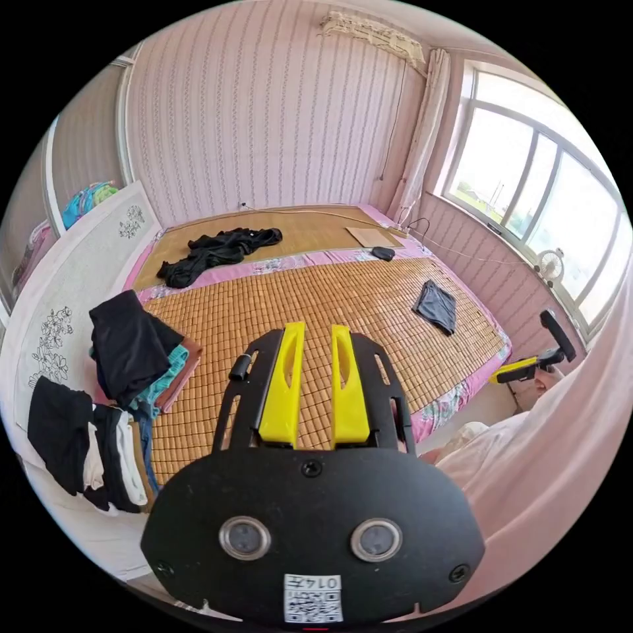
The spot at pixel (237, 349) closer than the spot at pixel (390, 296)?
yep
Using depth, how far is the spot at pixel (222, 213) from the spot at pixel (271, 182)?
61.2cm
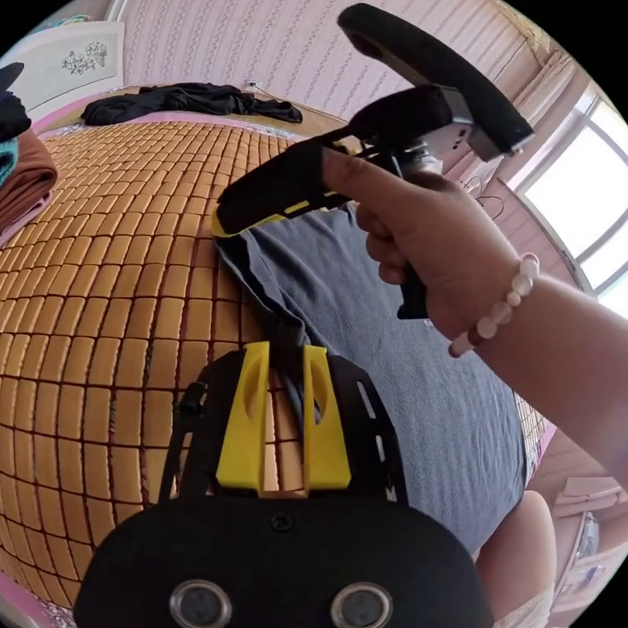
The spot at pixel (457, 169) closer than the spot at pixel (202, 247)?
nope
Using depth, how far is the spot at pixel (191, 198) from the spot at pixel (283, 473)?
36.0cm
